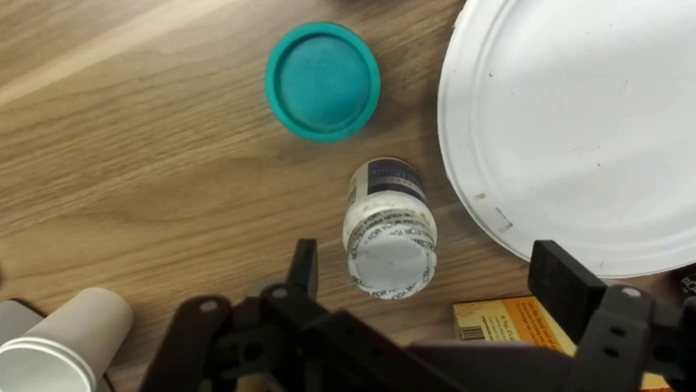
[INFO] the bottle depth value: 169 mm.
[INFO] the bottle breadth: 43 mm.
